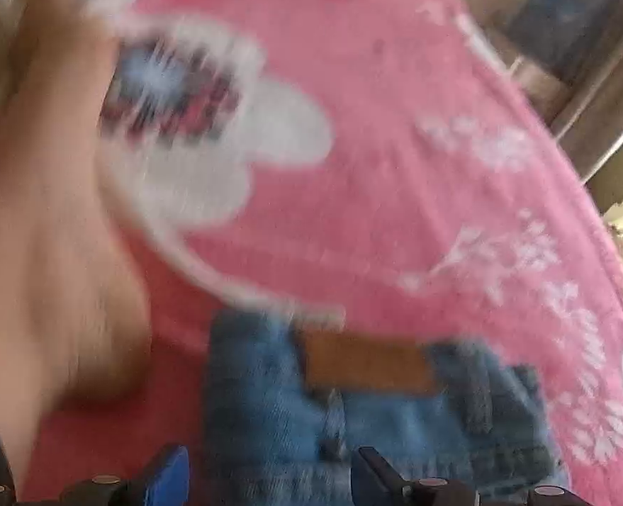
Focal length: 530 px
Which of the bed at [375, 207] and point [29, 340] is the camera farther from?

The bed at [375, 207]

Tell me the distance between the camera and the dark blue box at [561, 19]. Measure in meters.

1.401 metres

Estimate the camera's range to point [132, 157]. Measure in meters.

0.285 metres

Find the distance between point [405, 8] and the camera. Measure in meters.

0.680 metres

